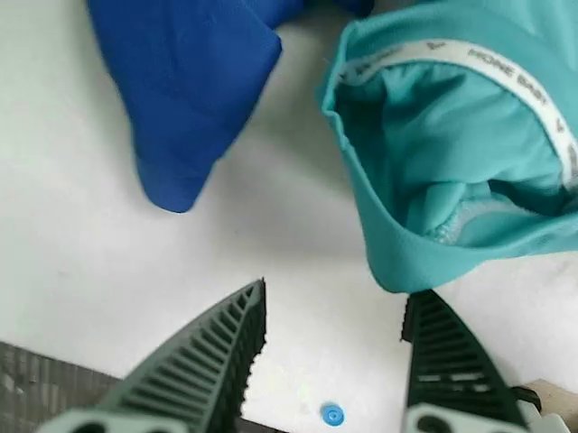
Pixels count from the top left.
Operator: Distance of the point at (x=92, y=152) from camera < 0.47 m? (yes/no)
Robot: yes
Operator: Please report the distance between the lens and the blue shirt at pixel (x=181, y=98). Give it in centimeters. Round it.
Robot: Maybe 19 cm.
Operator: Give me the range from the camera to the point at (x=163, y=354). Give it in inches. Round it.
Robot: Somewhere near 4 in.
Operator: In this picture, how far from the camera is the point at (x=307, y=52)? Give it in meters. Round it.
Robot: The camera is 0.22 m from the point at (x=307, y=52).
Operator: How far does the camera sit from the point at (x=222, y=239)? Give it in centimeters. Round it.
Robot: It's 26 cm away.
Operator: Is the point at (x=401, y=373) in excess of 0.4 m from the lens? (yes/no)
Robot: no
